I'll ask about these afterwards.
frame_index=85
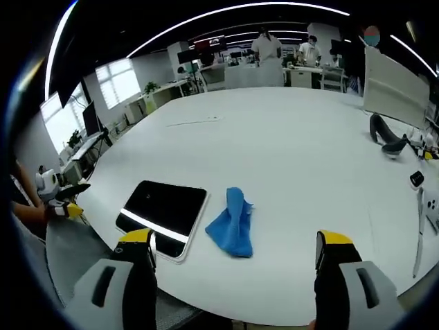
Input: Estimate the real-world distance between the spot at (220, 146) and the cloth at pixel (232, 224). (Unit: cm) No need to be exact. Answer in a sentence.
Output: It's about 26 centimetres.
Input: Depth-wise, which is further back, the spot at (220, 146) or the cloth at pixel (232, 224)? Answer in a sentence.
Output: The spot at (220, 146) is further.
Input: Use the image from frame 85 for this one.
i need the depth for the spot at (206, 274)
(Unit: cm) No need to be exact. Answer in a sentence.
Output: It's roughly 18 centimetres from the lens.
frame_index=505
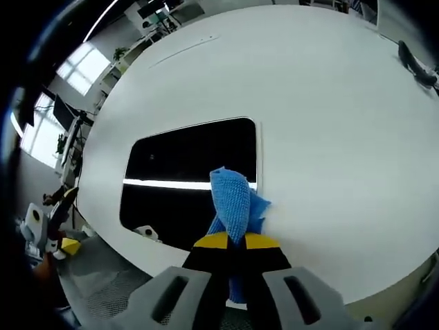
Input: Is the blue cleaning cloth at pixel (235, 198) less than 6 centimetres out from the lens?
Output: no
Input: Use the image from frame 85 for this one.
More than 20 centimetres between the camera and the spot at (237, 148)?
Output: yes
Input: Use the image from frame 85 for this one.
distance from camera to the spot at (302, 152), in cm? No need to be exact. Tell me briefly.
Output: 33 centimetres or so.
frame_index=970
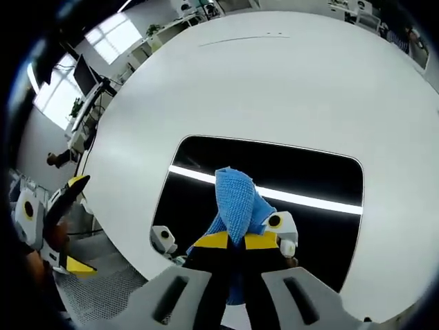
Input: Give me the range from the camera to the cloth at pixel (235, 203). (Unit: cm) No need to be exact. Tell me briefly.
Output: 9 centimetres, roughly.
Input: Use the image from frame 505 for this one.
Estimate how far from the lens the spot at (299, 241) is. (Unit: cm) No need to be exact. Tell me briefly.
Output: Estimated at 11 centimetres.
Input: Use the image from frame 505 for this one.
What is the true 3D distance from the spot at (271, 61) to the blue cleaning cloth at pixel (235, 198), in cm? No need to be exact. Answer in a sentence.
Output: They're about 23 centimetres apart.
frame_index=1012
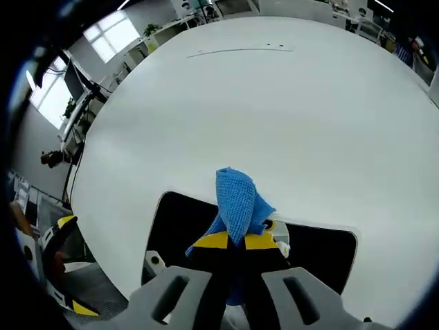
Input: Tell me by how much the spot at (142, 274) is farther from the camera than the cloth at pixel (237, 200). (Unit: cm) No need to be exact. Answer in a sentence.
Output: Depth difference is 4 centimetres.
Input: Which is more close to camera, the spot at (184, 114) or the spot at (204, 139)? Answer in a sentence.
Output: The spot at (204, 139) is nearer.
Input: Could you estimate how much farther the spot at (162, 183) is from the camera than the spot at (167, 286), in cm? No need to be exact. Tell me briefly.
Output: Around 14 centimetres, I think.
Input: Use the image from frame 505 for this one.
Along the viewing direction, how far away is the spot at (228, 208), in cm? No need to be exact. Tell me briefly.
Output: About 9 centimetres from the camera.
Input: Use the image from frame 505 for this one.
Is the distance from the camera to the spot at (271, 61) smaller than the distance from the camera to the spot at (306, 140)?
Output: no
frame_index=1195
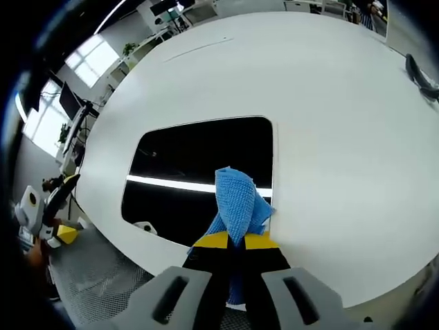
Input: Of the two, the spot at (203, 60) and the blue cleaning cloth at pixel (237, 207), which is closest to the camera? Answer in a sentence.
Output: I'd say the blue cleaning cloth at pixel (237, 207).
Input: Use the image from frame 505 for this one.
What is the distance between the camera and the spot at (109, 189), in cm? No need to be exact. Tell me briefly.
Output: 25 centimetres.
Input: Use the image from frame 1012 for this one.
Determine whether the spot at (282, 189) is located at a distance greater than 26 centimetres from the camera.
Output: no
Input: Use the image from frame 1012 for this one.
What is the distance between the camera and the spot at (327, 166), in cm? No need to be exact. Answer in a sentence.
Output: It's 13 centimetres away.
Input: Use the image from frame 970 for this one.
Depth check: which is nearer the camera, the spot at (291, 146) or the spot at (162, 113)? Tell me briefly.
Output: The spot at (291, 146), it seems.
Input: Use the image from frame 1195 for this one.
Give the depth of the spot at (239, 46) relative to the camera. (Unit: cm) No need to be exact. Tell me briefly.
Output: Depth: 28 centimetres.
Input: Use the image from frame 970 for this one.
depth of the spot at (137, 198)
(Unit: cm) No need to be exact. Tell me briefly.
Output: About 20 centimetres from the camera.
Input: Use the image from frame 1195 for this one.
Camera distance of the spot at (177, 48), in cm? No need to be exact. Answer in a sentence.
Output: The spot at (177, 48) sits about 45 centimetres away.
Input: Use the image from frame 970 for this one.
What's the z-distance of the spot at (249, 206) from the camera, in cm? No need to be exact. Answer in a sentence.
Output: It's about 9 centimetres away.
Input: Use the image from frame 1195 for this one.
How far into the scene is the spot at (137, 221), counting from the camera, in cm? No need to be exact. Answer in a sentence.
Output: The depth is 18 centimetres.
